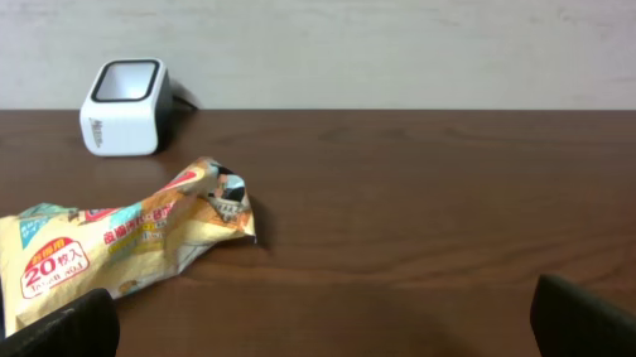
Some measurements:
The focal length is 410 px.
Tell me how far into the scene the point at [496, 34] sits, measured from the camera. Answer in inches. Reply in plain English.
21.6 inches, roughly.
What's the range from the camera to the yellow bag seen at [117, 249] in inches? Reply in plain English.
I'd estimate 10.9 inches.
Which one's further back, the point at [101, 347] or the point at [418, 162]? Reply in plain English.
I'd go with the point at [418, 162].
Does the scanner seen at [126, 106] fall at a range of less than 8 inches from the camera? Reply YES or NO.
NO
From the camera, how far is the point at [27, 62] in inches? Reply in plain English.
22.6 inches, roughly.
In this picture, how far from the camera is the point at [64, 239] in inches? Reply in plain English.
Approximately 10.2 inches.
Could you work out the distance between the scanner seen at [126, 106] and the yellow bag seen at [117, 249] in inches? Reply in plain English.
That's roughly 9.4 inches.
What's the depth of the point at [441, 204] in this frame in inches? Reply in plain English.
Maybe 15.8 inches.
